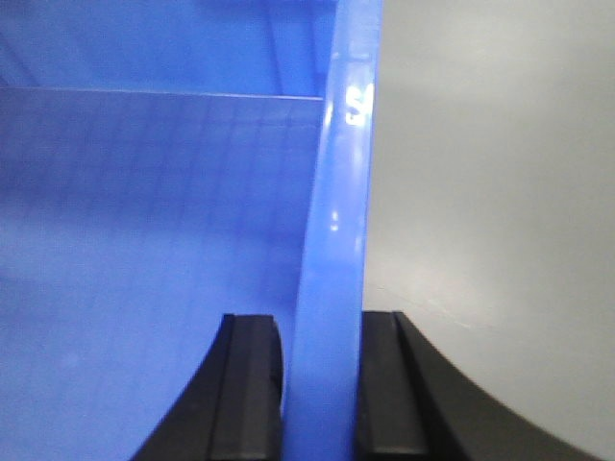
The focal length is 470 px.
Between the surface at (x=214, y=323) and the surface at (x=115, y=60), the one more in the foreground is the surface at (x=214, y=323).
Between the surface at (x=254, y=419) and the surface at (x=264, y=140), the one more in the foreground is the surface at (x=254, y=419).
Between the surface at (x=74, y=91) and the surface at (x=108, y=430), the one more in the foreground is the surface at (x=108, y=430).
